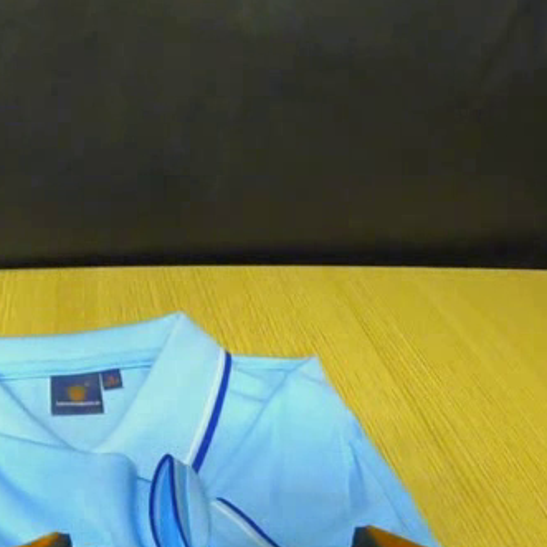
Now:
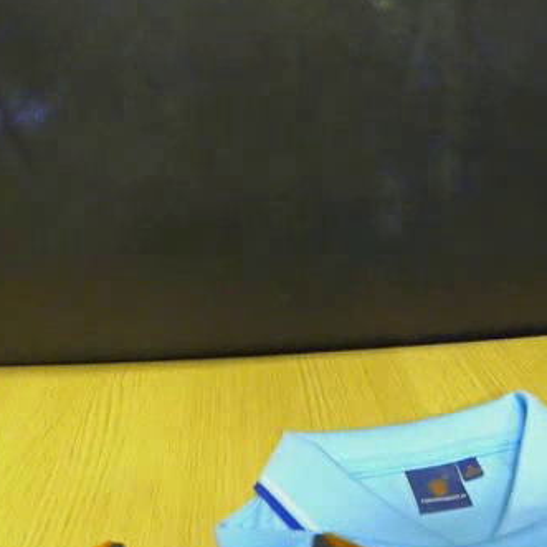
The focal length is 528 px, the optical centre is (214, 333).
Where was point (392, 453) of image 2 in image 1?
[45, 359]
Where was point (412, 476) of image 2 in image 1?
[56, 381]
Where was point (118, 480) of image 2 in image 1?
out of view
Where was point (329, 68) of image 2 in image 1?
[14, 23]
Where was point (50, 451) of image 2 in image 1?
out of view
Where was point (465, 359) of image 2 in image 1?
[145, 284]
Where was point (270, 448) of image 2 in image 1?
out of view
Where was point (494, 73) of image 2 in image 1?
[179, 21]
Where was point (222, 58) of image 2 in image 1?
out of view
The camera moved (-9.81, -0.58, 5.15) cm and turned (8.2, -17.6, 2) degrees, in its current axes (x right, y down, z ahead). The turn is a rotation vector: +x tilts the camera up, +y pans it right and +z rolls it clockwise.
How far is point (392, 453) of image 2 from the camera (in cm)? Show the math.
Match in image 1: (45, 359)
Lens distortion: too large to triangulate
Estimated depth ~ 26.0 cm
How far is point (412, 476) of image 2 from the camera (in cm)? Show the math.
Match in image 1: (56, 381)
Lens distortion: too large to triangulate
Estimated depth ~ 24.6 cm
